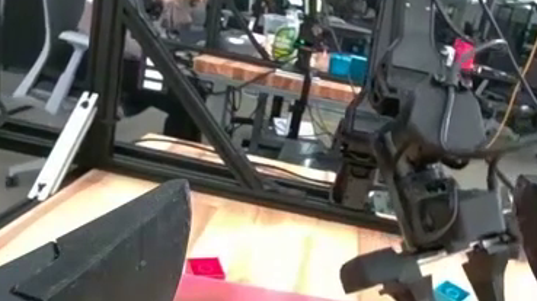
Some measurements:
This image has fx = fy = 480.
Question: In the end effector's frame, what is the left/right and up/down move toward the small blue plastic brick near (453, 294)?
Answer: To center the small blue plastic brick near (453, 294) on the tool axis, the gripper moves 129 millimetres right and 286 millimetres down.

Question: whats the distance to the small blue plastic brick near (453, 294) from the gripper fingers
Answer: The small blue plastic brick near (453, 294) is located 437 millimetres from the end effector's fingertips.

